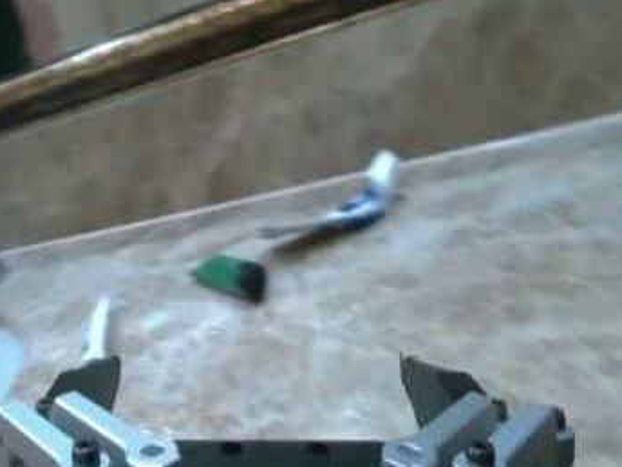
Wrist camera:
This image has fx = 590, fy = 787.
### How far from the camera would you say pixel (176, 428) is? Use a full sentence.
Looking through the camera, pixel (176, 428) is about 42.3cm away.

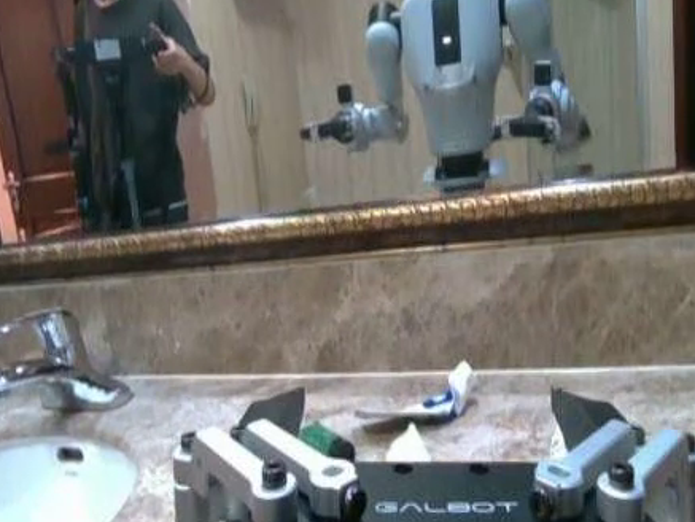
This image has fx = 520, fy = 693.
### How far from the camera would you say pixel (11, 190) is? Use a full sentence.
Looking through the camera, pixel (11, 190) is about 253.6cm away.

